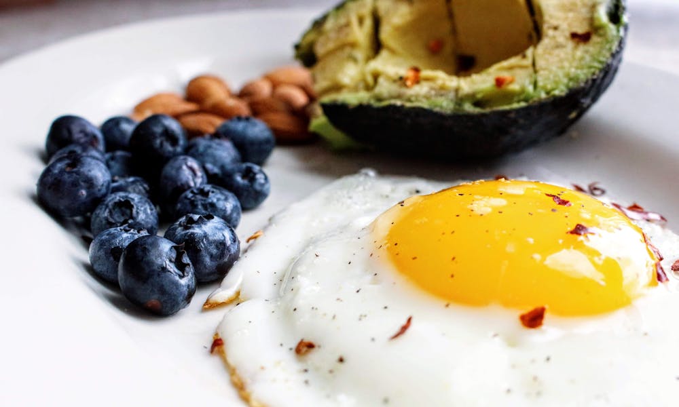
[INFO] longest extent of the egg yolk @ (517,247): 49 mm
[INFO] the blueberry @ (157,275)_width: 15 mm
